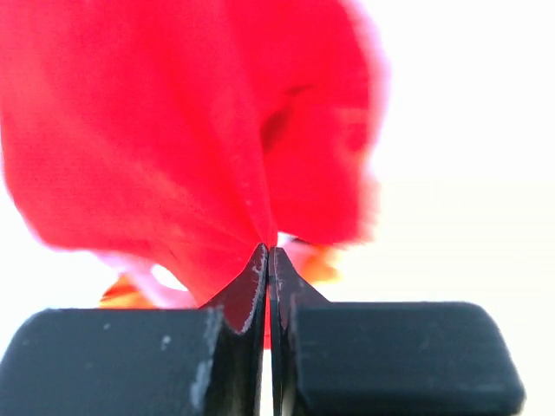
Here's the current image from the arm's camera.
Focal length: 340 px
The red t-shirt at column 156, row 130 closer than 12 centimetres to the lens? no
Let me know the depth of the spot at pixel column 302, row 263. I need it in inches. 11.1 inches
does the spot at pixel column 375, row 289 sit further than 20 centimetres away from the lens yes
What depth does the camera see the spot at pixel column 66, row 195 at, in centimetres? 23.6 centimetres
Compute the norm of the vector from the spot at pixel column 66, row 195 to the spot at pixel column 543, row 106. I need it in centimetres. 47.0 centimetres
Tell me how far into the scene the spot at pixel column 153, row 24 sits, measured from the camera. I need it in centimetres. 22.0 centimetres
